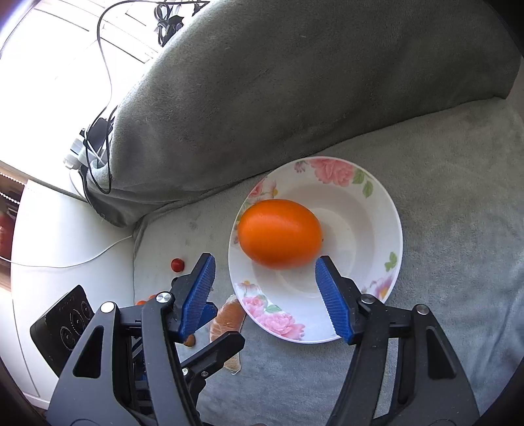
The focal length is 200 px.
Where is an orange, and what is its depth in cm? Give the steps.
Position in the image: (279, 232)
Edge pixels: (238, 239), (321, 228)
Size in the image = √((321 − 238)² + (239 − 228)²) = 84 px
True size ≈ 7.7 cm
Depth = focal length × true size / size in the image = 200 × 7.7 / 84 = 18.3 cm
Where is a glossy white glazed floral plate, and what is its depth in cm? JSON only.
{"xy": [357, 215], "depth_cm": 17.2}
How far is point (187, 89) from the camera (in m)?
0.139
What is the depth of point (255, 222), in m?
0.177
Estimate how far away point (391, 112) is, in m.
0.165
